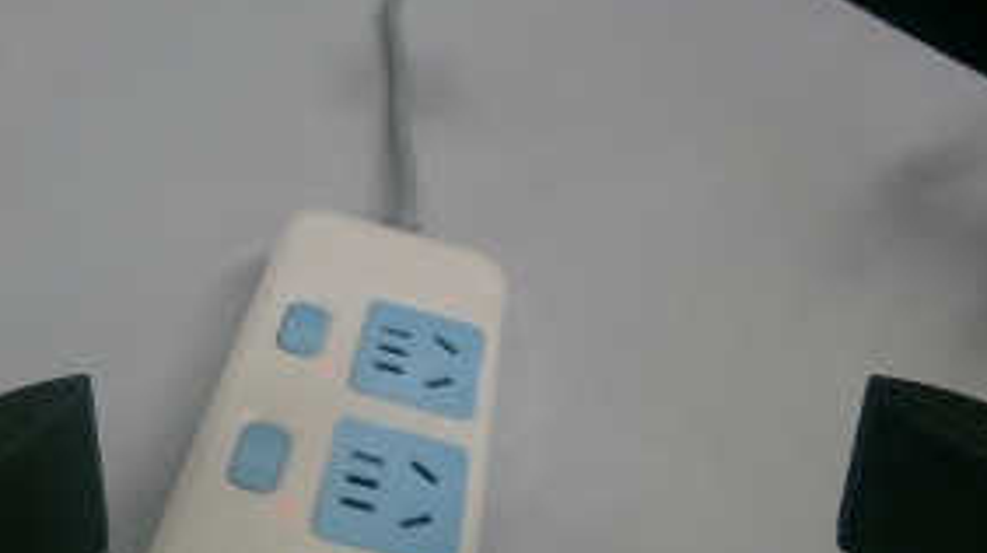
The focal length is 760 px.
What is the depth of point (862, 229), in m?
0.349
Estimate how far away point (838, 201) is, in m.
0.360
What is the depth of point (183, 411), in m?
0.217
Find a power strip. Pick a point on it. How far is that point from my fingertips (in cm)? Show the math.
Where the fingertips would meet: at (467, 400), depth ≈ 11.4 cm
Power strip: at (341, 495), depth ≈ 18.2 cm
Ahead = object depth - fingertip depth = 18.2 - 11.4 = 6.8 cm
Right of the fingertips ≈ -2.4 cm
Down from the fingertips ≈ 2.7 cm
Straight-line distance = √(ahead² + right² + down²) = √(6.8² + (-2.4)² + 2.7²) = 7.7 cm
